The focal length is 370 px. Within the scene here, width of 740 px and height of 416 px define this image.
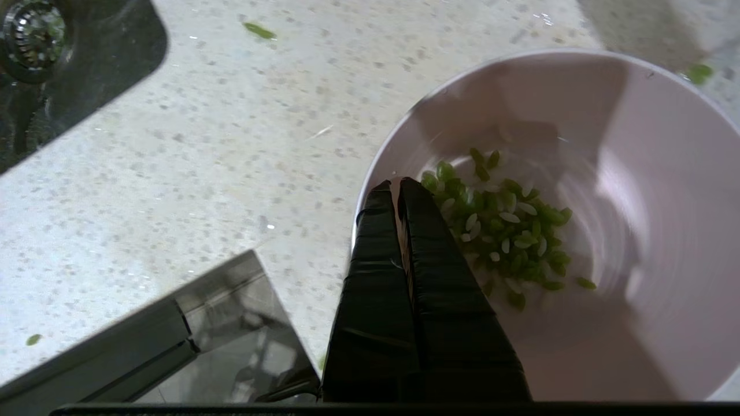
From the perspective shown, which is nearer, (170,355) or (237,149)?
(237,149)

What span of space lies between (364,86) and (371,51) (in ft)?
0.05

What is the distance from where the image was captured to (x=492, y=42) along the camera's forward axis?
0.485 feet

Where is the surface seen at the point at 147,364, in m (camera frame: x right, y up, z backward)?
(-0.546, -0.373, -0.890)

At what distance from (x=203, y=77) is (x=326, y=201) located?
82mm

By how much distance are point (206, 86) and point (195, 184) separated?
4.5 centimetres

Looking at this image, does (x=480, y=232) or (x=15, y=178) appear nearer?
(x=480, y=232)

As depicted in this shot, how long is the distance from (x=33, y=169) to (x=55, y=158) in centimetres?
1.4

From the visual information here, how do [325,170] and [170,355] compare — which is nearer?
[325,170]

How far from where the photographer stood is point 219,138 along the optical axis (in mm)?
169

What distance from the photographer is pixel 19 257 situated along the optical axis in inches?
7.44

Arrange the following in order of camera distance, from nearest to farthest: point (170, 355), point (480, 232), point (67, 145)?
point (480, 232) < point (67, 145) < point (170, 355)

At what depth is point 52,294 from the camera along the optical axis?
0.612 feet

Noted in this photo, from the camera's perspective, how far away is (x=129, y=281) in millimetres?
179

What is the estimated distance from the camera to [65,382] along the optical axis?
70.0 centimetres

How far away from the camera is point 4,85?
0.45 meters

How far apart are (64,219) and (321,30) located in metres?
0.16

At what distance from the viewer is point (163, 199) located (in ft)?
0.57

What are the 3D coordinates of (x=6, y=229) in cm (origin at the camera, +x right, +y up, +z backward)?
(-18.9, -1.0, -19.0)

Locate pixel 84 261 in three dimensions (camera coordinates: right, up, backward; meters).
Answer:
(-0.144, -0.025, -0.183)

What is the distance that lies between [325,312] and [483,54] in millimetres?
128

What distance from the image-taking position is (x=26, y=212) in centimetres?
18.7

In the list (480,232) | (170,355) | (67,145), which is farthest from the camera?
(170,355)
